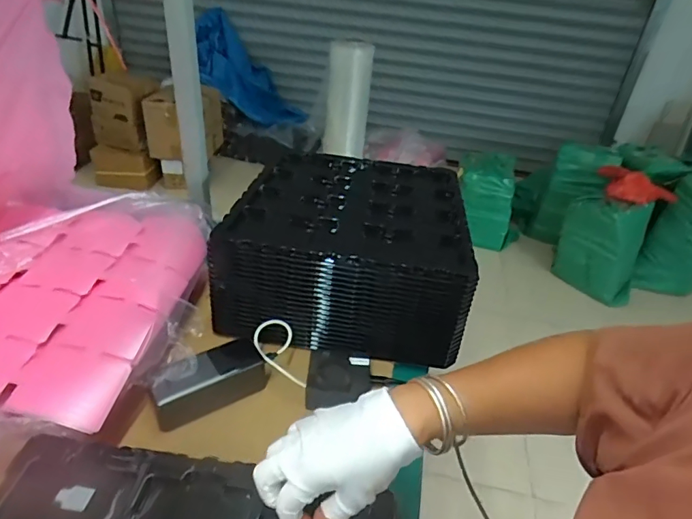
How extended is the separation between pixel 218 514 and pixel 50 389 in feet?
0.707

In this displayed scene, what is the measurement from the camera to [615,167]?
2381 mm

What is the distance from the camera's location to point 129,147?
8.137ft

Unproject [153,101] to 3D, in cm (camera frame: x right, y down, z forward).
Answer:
(-93.1, -76.6, 228.4)

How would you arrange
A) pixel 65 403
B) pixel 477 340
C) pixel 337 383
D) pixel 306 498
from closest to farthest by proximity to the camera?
1. pixel 306 498
2. pixel 65 403
3. pixel 337 383
4. pixel 477 340

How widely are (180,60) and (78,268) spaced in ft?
1.043

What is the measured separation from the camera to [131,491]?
15.91 inches

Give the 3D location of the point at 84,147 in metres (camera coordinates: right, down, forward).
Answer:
(-1.391, -0.597, 2.514)

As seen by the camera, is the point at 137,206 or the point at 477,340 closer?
the point at 137,206

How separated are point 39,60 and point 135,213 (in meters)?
0.246

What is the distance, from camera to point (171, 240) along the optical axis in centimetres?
69.4

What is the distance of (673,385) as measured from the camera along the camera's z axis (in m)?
0.282

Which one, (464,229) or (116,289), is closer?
(116,289)

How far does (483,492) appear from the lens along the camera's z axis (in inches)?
51.50

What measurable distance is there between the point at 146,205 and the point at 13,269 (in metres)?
0.202

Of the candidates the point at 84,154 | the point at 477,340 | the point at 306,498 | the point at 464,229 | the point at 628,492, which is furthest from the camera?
the point at 84,154

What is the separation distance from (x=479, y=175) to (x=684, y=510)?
227.7 cm

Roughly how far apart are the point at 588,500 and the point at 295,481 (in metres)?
0.203

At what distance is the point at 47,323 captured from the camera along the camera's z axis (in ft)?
1.734

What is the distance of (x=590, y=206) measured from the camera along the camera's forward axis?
80.68 inches

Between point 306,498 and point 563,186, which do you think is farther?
point 563,186

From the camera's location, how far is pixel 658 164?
2392 mm

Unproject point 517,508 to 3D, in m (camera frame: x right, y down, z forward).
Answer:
(0.472, 0.684, 1.297)
